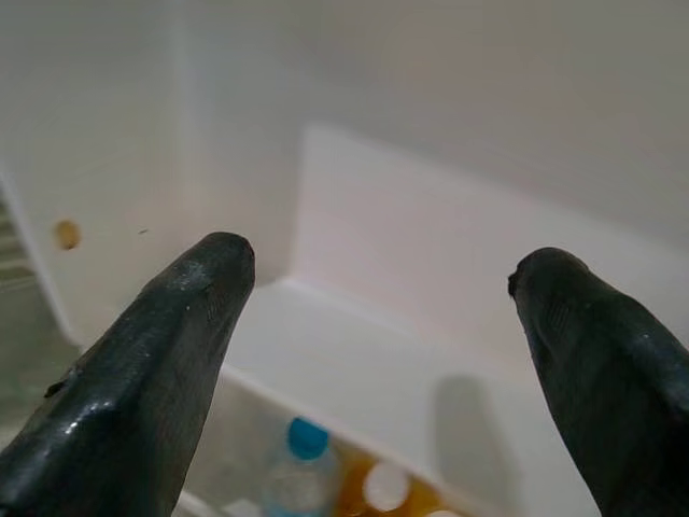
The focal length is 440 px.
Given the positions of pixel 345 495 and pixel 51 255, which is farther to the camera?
pixel 345 495

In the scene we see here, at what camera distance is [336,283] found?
0.780 feet

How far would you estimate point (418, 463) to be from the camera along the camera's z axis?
17.4cm

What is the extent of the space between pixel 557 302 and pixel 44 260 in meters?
0.20

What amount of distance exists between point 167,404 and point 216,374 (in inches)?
0.82

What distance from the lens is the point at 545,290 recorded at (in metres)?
0.09

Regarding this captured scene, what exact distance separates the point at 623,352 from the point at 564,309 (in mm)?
16

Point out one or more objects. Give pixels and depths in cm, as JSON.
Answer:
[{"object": "blue cap", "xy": [307, 439], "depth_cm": 33.5}, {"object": "white cap", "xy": [385, 486], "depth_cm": 29.3}]

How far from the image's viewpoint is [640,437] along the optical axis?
62mm

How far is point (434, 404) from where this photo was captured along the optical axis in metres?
0.20

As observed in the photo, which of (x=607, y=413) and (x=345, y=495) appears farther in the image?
(x=345, y=495)

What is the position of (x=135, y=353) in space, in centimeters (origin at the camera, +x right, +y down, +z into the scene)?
(-2.9, 1.4, 6.0)

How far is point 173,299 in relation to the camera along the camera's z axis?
0.228 feet

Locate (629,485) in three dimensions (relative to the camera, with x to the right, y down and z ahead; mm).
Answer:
(42, 34, 65)

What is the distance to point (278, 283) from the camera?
9.67 inches

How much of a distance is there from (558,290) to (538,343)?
0.043ft

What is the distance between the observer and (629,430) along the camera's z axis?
0.210 ft
